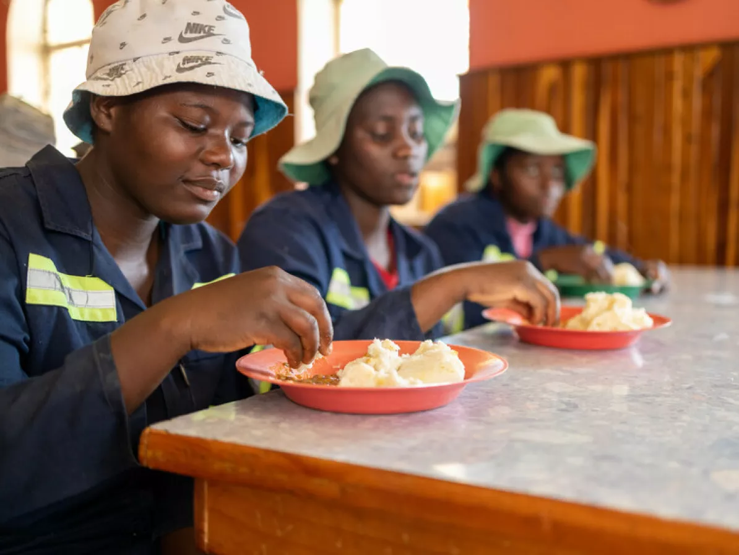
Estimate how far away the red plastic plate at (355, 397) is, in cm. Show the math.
Edges: (236, 365), (508, 365)
True span: about 32.8 cm
Span in pixels = 508 - 236 = 272 px
Focal length: about 700 px
Depth = focal length * true span / span in pixels = 700 * 32.8 / 272 = 84.4 cm
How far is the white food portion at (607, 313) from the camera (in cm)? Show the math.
Edges: (563, 325), (652, 324)
True span: about 17.4 cm
Span in pixels = sqrt((652 - 563)^2 + (325 - 324)^2) = 89 px
Depth = focal length * true span / span in pixels = 700 * 17.4 / 89 = 136.9 cm
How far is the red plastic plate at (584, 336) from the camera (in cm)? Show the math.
Edges: (489, 320), (671, 320)
True span: about 34.3 cm
Span in pixels = 671 - 489 = 182 px
Depth = focal length * true span / span in pixels = 700 * 34.3 / 182 = 131.9 cm
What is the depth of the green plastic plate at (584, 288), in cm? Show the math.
Edges: (551, 280), (643, 290)
True span: about 29.6 cm
Span in pixels = sqrt((643 - 551)^2 + (290 - 280)^2) = 93 px
Depth = focal length * true span / span in pixels = 700 * 29.6 / 93 = 222.8 cm
